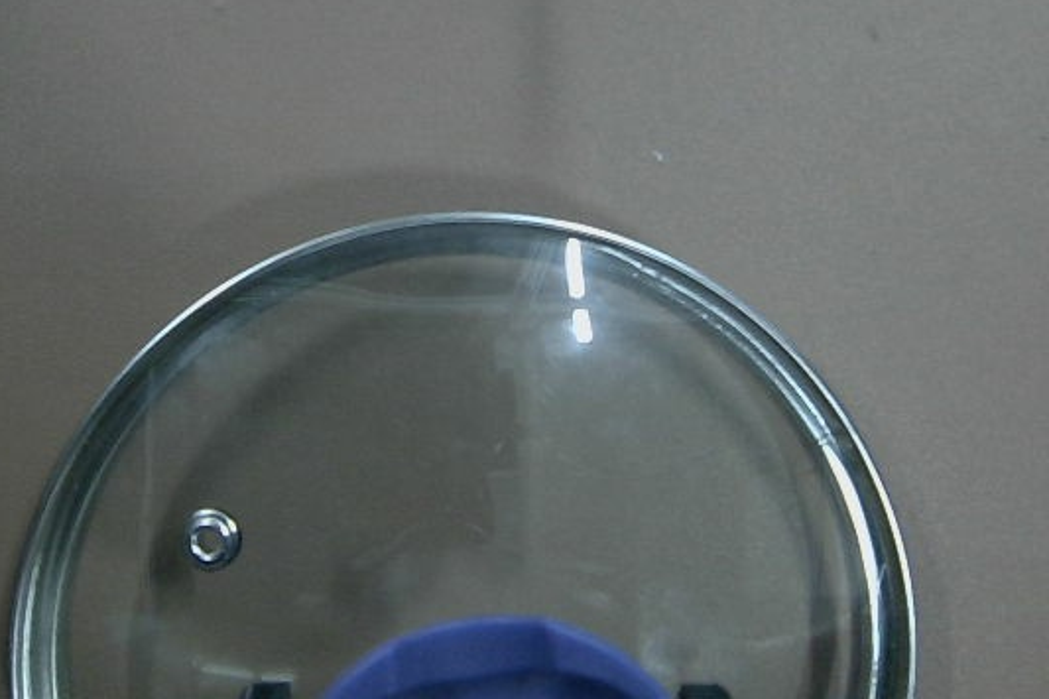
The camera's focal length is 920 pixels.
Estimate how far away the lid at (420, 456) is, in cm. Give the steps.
Physical size ≈ 16.6 cm
Endpoints: (65, 456), (866, 456)
Size in pixels = 866 - 65 = 801 px
Depth = focal length · physical size / size in pixels = 920 · 16.6 / 801 = 19.1 cm
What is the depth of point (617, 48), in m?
0.190
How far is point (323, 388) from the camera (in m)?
0.190
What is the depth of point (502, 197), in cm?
19.0
